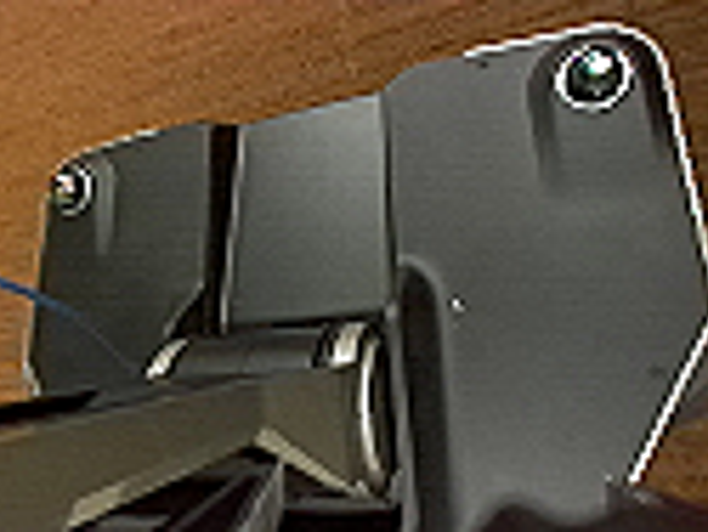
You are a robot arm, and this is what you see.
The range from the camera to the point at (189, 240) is 0.52 m.
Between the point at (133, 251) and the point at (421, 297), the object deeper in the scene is the point at (133, 251).
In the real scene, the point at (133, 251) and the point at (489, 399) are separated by 0.39 m, point to point.
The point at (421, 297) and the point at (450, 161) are 0.12 m apart.
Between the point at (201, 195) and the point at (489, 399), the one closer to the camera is the point at (489, 399).
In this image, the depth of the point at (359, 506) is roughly 0.38 m.
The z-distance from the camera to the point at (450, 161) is 0.43 m.
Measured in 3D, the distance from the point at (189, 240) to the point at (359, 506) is 0.30 m.
